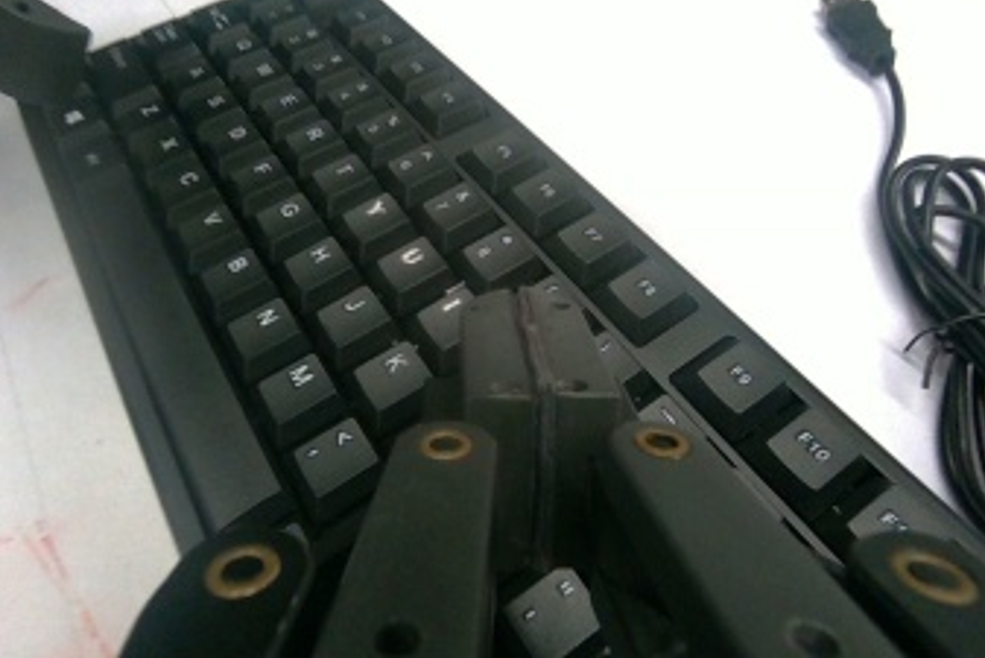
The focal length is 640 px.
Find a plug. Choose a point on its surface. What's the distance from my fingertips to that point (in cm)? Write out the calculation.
Where the fingertips would meet: at (507, 354), depth: about 11.2 cm
Plug: at (857, 30), depth: about 22.7 cm
Ahead = object depth - fingertip depth = 22.7 - 11.2 = 11.5 cm
Right of the fingertips: about 13.6 cm
Down from the fingertips: about -10.8 cm
Distance = sqrt(ahead^2 + right^2 + down^2) = sqrt(11.5^2 + 13.6^2 + (-10.8)^2) = 20.8 cm
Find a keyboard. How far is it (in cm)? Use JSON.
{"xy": [305, 191], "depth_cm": 17.8}
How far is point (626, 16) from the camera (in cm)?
24.8
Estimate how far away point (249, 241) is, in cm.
17.0
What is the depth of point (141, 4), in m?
0.269
